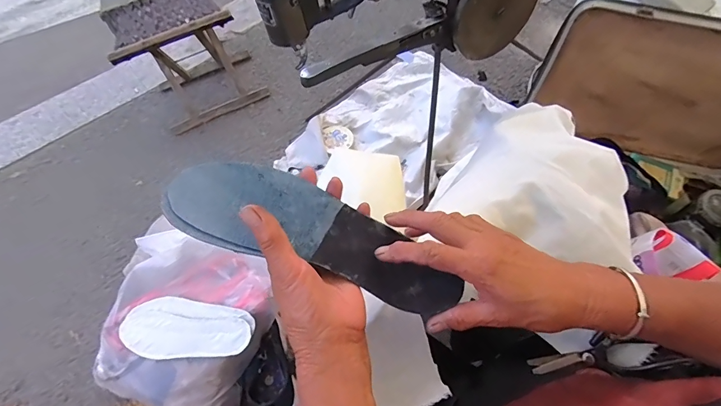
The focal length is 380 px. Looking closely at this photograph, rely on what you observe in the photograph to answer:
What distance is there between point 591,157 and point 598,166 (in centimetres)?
1.5

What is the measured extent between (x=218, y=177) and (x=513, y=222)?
1.055 feet

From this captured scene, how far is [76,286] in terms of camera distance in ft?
3.19

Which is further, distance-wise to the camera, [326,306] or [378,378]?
[378,378]

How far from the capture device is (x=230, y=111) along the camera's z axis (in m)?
1.24

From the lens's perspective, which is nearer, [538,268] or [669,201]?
[538,268]

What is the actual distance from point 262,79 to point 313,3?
846mm

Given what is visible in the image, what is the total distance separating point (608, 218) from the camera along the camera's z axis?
457 mm

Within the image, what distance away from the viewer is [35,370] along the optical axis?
88.2cm

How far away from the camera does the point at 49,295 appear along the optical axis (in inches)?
37.87

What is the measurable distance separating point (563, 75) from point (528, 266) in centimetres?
75.0

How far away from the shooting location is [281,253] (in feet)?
0.92

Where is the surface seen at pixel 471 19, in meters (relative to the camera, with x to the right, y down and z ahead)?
(0.194, -0.319, 0.660)

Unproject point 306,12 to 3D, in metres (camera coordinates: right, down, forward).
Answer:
(-0.074, -0.266, 0.527)

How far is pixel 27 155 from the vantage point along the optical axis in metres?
1.25

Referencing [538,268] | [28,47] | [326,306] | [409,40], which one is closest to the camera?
[326,306]

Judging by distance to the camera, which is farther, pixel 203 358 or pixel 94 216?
pixel 94 216

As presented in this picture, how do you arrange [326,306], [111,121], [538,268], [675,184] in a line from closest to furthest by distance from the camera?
[326,306] < [538,268] < [675,184] < [111,121]

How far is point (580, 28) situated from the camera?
2.567 ft

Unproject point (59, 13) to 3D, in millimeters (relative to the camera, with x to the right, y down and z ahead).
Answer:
(-1591, -1004, 2003)

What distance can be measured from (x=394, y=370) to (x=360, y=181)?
24.3 centimetres

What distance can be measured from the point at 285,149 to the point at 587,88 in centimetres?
79.5

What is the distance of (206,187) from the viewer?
32.4cm
